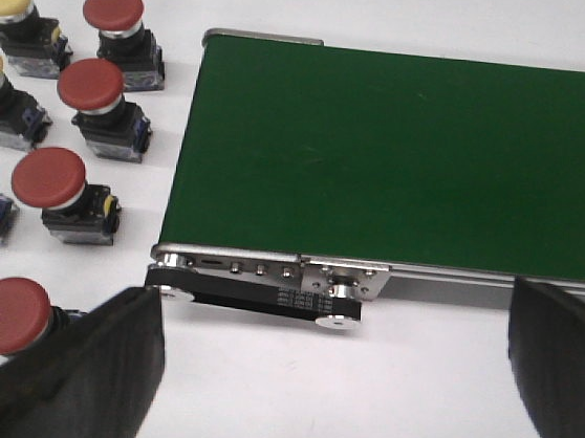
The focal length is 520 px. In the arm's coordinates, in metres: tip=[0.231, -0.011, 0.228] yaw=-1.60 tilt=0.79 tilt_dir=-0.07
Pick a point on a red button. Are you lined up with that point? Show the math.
Red button: at (49, 175)
Spot straight below the gripper: (303, 408)
Offset right in the image ≈ -0.146 m
Offset up in the image ≈ 0.110 m
Image right, in the arm's axes = (cos(yaw), sin(yaw)) = (cos(-1.60), sin(-1.60)) = (-0.029, -1.000)
Image up, in the arm's axes = (-sin(yaw), cos(yaw)) = (1.000, -0.029)
Move = offset right × image right + offset up × image up = -0.146 × (-0.029, -1.000) + 0.110 × (1.000, -0.029) = (0.114, 0.143) m
New position = tip + move = (0.231, -0.011) + (0.114, 0.143) = (0.345, 0.132) m
Length of the move = √(0.114² + 0.143²) = 0.183 m
Lined up (within 0.02 m)? 0.183 ≥ 0.02, so no
